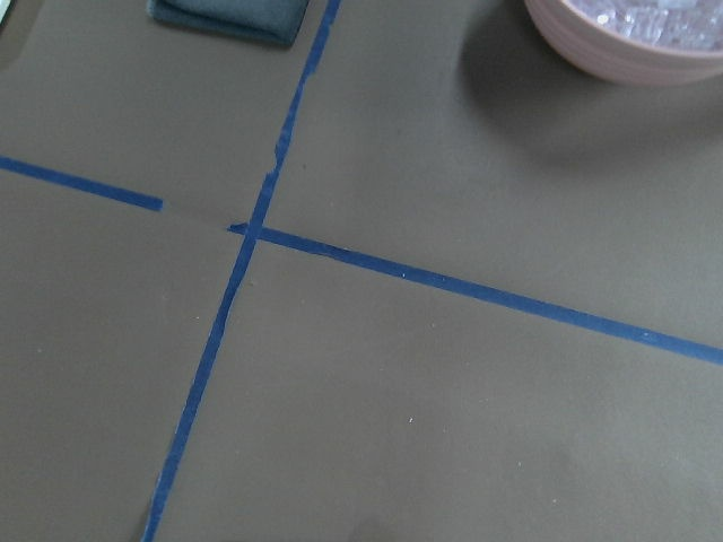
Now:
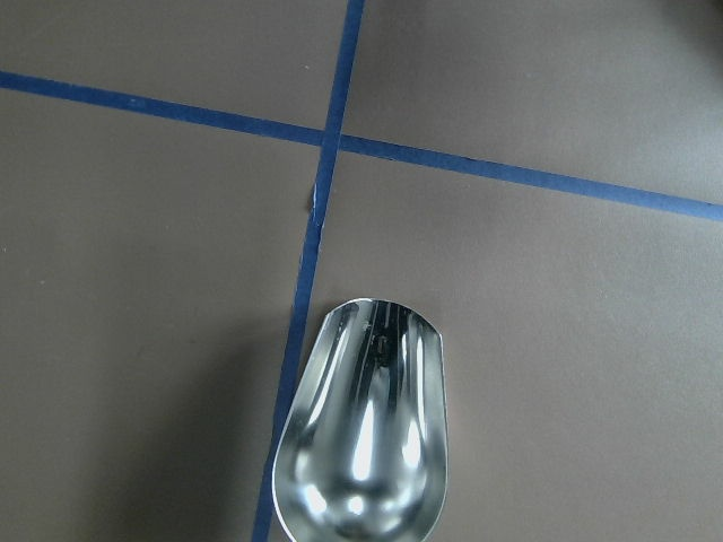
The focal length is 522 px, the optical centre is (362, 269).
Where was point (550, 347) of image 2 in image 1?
out of view
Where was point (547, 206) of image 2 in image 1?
out of view
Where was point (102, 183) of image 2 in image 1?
[620, 412]
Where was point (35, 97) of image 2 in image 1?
[560, 325]
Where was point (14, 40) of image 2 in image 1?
[543, 273]
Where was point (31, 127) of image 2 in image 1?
[555, 352]
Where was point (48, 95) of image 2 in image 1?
[572, 324]
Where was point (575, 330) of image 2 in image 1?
out of view
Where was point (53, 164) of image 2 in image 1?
[575, 389]
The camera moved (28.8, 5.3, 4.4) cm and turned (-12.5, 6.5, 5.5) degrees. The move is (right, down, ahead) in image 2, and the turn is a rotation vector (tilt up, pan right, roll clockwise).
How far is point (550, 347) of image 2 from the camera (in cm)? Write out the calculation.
Match in image 1: out of view, so can't triangulate
Depth by eye: about 33.2 cm
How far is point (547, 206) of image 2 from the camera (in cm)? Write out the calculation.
Match in image 1: out of view, so can't triangulate
Depth by eye: about 32.9 cm
